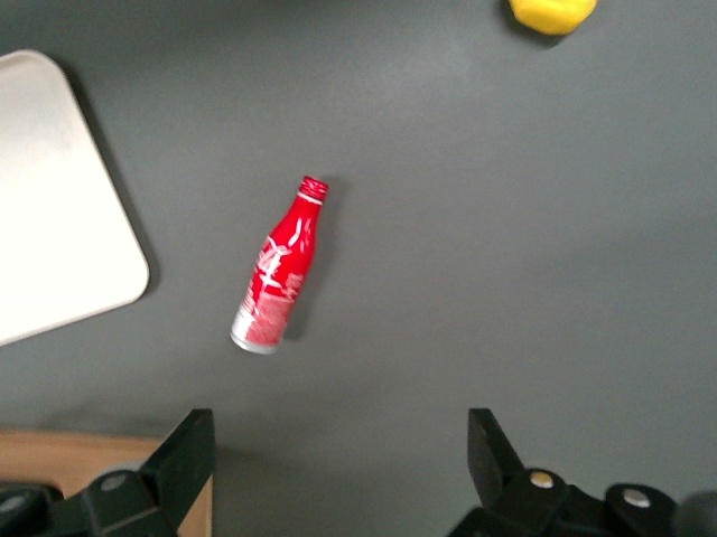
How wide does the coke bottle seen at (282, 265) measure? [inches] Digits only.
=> 2.0
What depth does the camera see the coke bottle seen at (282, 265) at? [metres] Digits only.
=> 0.422
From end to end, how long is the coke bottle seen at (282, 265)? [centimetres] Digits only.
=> 19.0
